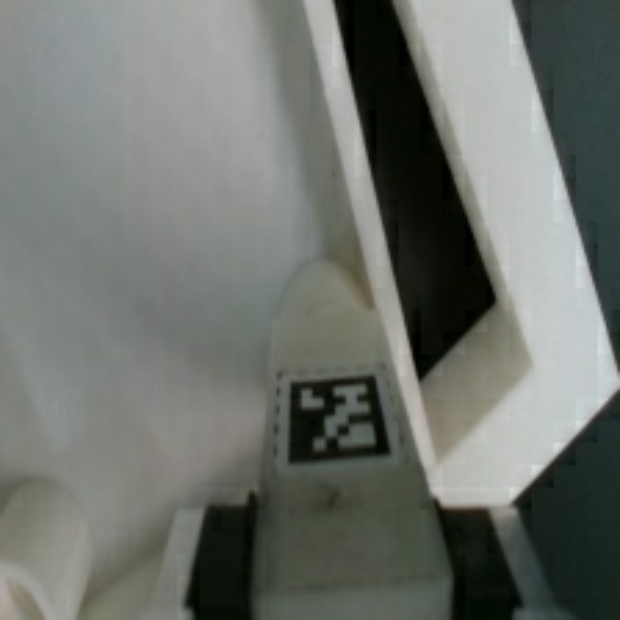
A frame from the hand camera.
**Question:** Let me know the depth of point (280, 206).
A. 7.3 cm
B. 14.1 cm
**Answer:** B

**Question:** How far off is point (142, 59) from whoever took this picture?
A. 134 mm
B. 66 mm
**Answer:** A

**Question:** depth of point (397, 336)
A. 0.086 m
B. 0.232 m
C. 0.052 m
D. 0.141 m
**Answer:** D

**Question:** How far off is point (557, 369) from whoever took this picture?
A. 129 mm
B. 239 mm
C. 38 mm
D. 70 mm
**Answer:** A

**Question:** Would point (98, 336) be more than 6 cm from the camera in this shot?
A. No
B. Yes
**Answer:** B

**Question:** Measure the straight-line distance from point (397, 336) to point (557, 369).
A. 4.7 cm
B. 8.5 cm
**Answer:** A

